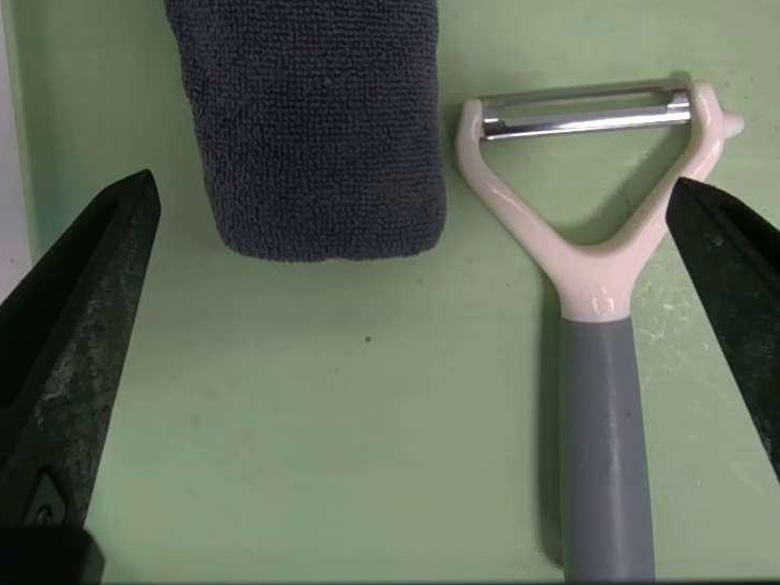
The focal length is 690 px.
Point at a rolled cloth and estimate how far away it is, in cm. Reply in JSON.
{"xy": [309, 45], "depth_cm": 13.8}
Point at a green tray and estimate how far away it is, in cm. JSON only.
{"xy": [277, 425], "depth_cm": 20.0}
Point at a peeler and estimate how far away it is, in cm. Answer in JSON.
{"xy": [600, 256], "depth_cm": 17.4}
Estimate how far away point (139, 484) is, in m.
0.20
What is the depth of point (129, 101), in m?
0.19
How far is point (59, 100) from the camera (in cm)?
18.9
